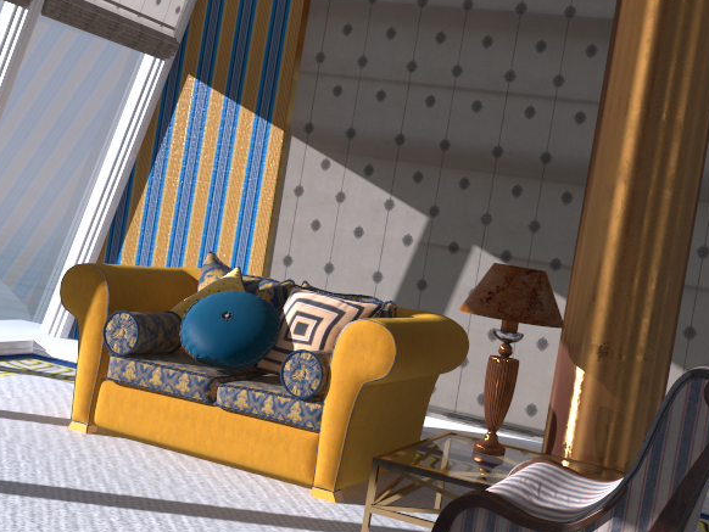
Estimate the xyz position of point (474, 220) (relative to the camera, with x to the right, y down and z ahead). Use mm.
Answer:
(753, -283, 6764)

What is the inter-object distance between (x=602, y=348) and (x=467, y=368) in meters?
2.16

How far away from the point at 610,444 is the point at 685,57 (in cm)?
169

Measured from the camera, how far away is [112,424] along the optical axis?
5.24 m

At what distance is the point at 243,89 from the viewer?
7.40 m

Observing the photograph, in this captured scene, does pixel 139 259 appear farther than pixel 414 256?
Yes

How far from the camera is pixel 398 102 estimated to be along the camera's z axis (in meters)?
6.99

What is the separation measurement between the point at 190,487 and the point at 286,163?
10.4ft

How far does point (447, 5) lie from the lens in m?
6.88

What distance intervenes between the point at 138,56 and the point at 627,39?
95.9ft

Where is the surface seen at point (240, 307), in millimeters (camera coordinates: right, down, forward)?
(-542, 197, 5167)

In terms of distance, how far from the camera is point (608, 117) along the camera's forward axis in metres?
4.72

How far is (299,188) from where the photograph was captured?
725 cm

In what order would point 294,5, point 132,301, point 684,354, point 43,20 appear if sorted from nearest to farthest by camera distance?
1. point 132,301
2. point 684,354
3. point 294,5
4. point 43,20

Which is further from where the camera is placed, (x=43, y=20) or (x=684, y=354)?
(x=43, y=20)

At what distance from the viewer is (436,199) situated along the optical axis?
6865 mm

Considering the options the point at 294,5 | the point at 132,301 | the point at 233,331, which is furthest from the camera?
the point at 294,5

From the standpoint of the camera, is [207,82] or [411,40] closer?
[411,40]

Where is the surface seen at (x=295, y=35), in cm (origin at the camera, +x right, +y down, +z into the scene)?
(-40, -155, 726)

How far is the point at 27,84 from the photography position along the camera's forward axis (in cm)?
3031

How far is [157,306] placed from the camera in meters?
5.61

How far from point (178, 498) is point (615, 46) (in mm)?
2695

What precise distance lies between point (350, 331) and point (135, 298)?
1309 millimetres
